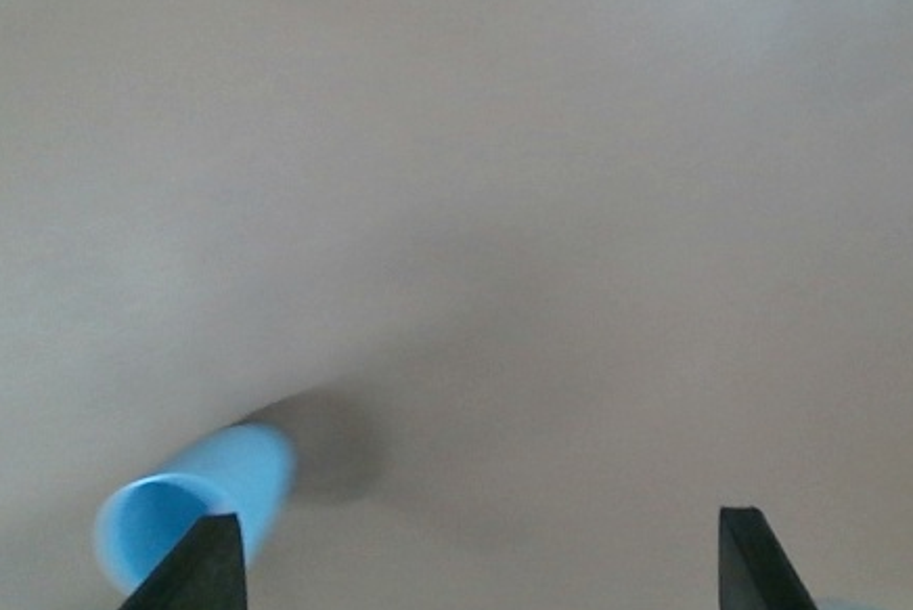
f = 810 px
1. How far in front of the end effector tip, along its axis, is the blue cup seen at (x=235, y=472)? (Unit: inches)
Something like 11.8 inches.
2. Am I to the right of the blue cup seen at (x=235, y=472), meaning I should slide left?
yes
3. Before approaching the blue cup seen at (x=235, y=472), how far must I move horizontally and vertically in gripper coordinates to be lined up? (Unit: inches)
Go 6.4 inches left and 4.6 inches down.
